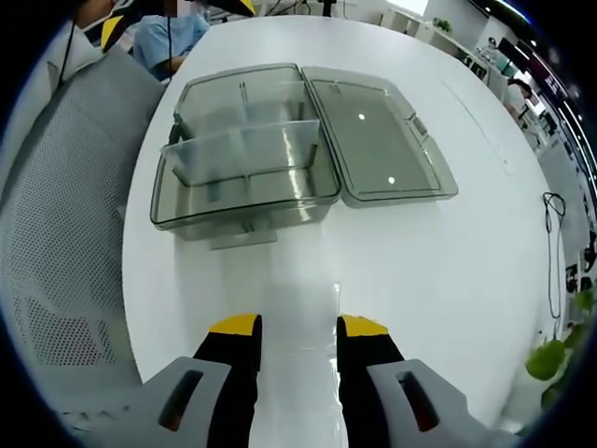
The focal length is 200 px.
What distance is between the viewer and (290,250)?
0.464 ft

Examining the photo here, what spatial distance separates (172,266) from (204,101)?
0.170 metres

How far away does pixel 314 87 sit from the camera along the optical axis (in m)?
0.160

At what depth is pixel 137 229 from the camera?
139 mm

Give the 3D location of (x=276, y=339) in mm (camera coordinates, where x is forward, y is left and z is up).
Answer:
(121, 16, -77)

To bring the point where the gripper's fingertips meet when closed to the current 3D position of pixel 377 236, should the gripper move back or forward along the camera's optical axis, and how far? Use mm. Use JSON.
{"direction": "forward", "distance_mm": 22}

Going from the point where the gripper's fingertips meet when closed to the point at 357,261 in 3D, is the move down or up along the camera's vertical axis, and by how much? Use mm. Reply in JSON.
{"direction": "up", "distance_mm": 37}

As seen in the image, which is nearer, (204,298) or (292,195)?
(204,298)

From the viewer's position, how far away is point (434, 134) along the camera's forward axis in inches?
7.66

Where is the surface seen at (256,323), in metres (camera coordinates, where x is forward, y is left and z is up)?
(0.092, 0.022, -0.049)

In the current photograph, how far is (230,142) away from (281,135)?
0.034 m

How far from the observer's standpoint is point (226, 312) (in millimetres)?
125

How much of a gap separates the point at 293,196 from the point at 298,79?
0.123 meters

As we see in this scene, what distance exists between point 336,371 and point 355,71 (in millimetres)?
376

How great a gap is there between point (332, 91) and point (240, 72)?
0.096 meters

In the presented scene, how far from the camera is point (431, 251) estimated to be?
14.6 centimetres

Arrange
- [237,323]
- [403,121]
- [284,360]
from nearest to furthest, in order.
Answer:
1. [237,323]
2. [284,360]
3. [403,121]

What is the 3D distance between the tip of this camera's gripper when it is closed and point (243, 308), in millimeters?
43

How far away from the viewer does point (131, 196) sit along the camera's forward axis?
14.8cm

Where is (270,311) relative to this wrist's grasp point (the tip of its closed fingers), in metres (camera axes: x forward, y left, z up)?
(0.002, 0.024, 0.004)

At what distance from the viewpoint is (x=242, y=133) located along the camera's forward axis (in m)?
0.112

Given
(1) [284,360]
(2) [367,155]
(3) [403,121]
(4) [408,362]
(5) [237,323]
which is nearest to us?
(4) [408,362]

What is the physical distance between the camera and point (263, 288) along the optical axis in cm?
13.2

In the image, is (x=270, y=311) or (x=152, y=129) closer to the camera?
(x=270, y=311)

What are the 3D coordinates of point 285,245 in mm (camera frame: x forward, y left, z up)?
(142, 10, -13)

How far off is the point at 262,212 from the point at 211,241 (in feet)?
0.207

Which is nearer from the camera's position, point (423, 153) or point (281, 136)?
point (281, 136)
